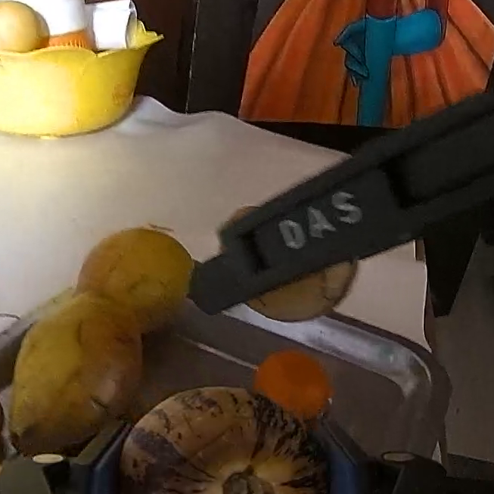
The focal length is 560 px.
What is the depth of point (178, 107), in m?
0.856
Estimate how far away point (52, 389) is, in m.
0.208
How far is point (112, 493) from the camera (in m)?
0.118
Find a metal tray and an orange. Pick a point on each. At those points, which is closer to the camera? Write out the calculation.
Metal tray: pixel (391, 389), depth ~ 27.8 cm
Orange: pixel (290, 379), depth ~ 24.7 cm
Compare the depths: 24.7 < 27.8
Closer to the camera: orange
